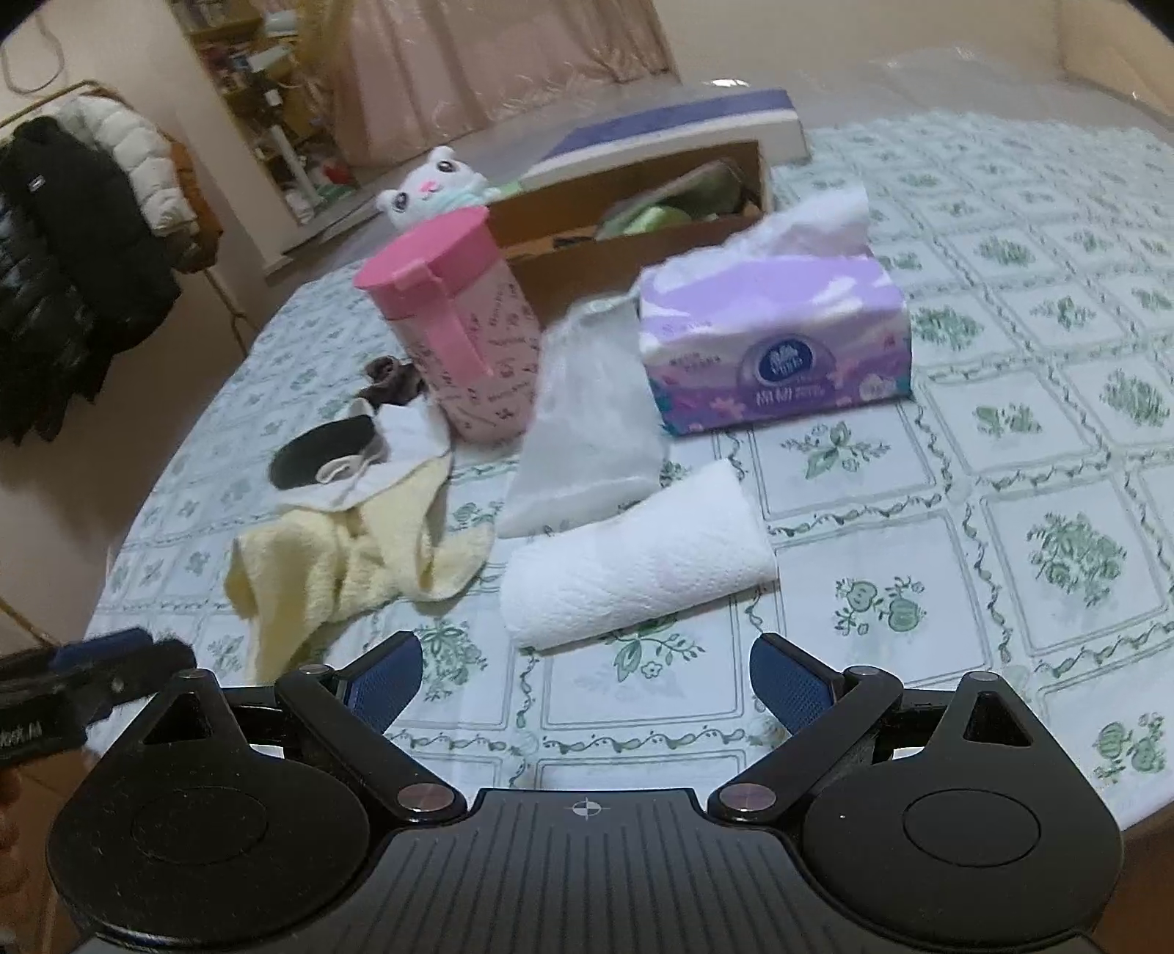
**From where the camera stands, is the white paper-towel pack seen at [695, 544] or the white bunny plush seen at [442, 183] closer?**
I'd say the white paper-towel pack.

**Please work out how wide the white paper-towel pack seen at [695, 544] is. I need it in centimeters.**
It's about 4.7 cm across.

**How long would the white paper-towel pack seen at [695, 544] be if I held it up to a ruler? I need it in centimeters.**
Roughly 11.8 cm.

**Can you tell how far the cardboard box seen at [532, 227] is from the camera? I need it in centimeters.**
56.9 cm or so.

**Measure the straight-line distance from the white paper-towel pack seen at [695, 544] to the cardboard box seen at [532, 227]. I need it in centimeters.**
It comes to 49.7 cm.

